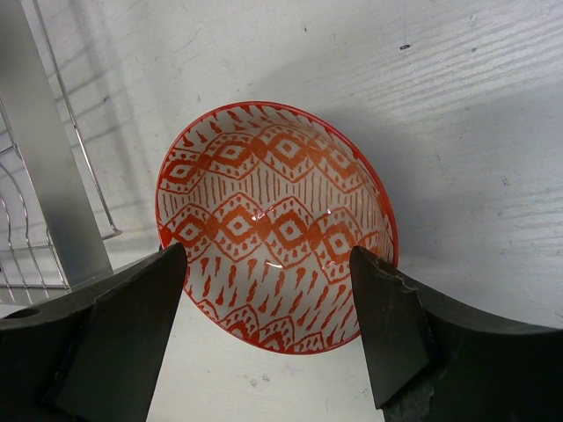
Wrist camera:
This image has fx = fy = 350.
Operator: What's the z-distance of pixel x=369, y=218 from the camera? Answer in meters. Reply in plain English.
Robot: It's 0.173 m away.
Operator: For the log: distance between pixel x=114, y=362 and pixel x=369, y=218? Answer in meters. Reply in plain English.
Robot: Best guess: 0.127 m.
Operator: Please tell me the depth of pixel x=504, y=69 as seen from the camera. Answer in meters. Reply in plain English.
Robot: About 0.138 m.
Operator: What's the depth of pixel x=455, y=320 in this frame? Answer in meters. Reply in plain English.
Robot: Close to 0.072 m.
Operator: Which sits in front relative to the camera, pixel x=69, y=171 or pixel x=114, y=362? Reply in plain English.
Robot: Pixel x=114, y=362, it seems.
